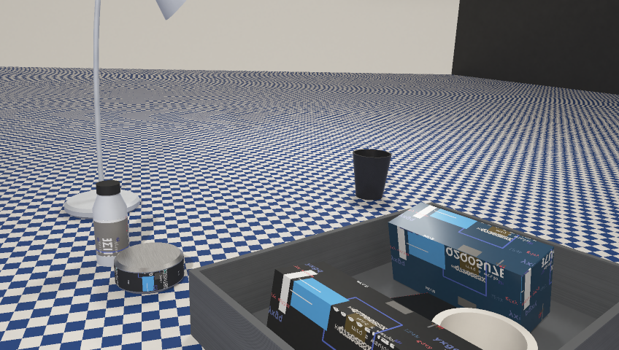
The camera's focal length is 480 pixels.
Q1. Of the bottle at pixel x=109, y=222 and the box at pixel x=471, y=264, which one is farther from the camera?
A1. the bottle

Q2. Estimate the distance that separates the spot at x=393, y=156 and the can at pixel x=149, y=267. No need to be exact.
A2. 92 cm

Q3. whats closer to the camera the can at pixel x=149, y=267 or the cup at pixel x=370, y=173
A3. the can

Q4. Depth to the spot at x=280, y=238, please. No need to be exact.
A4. 77 cm

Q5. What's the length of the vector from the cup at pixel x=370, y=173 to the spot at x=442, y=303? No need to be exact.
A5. 42 cm

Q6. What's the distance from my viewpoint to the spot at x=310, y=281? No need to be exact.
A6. 47 cm

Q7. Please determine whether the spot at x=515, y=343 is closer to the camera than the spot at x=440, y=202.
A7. yes

